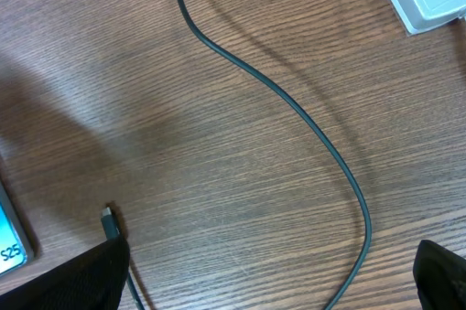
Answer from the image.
1. In the photo, does the phone appear to the left of the hand? (yes/no)
Yes.
2. Moving forward 40 mm along where it's aimed, does the hand stay short of the phone? (yes/no)
Yes.
